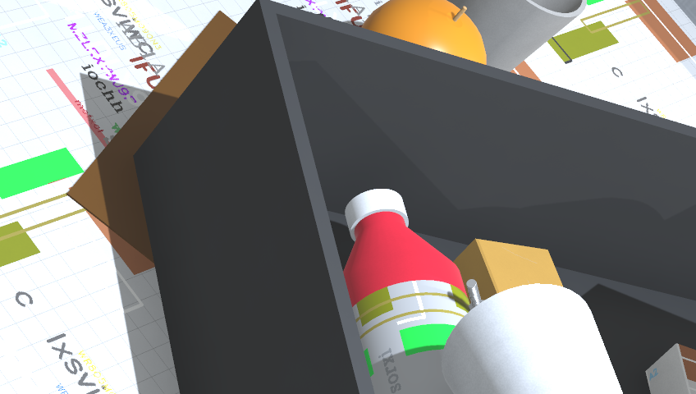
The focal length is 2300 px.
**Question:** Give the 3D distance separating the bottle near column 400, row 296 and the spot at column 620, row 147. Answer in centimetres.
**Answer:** 18.0

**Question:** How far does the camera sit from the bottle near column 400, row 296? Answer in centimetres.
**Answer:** 108.5

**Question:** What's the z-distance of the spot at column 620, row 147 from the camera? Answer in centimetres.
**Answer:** 120.0

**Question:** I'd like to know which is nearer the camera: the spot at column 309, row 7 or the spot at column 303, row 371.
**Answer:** spot at column 303, row 371

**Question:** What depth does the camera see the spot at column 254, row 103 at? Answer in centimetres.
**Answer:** 104.8

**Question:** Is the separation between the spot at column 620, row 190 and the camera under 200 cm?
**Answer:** yes

